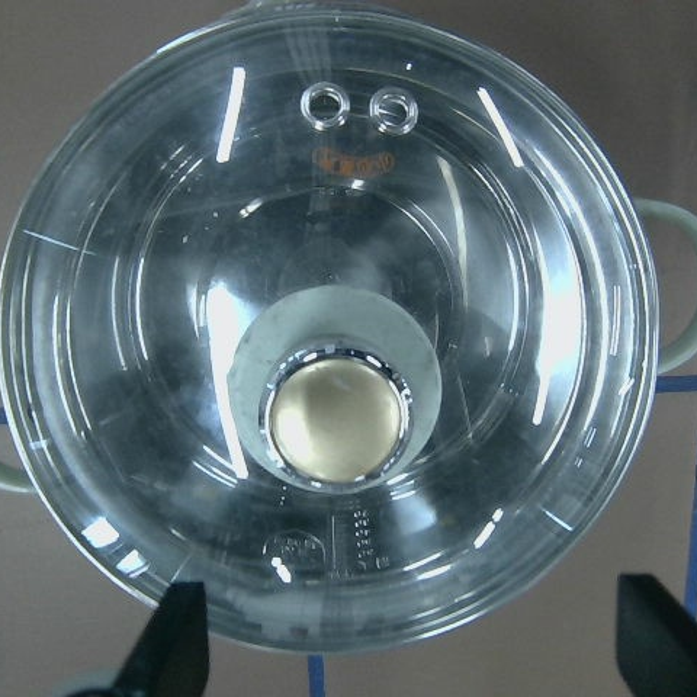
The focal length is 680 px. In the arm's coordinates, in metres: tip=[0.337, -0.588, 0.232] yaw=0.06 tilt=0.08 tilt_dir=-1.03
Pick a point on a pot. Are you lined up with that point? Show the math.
Pot: pixel (330, 362)
Spot straight below the gripper: (363, 374)
Error right in the picture: about -0.017 m
Error up in the picture: about 0.048 m
Picture right, in the arm's axes = (cos(yaw), sin(yaw)) = (cos(0.06), sin(0.06)) = (0.998, 0.060)
Picture up, in the arm's axes = (-sin(yaw), cos(yaw)) = (-0.060, 0.998)
Move = error right * picture right + error up * picture up = -0.017 * (0.998, 0.060) + 0.048 * (-0.060, 0.998) = (-0.020, 0.047) m
New position = tip + move = (0.337, -0.588) + (-0.020, 0.047) = (0.317, -0.541) m
Distance to move = sqrt((-0.020)^2 + 0.047^2) = 0.051 m
Lined up (within 0.02 m)? 0.051 >= 0.02, so no
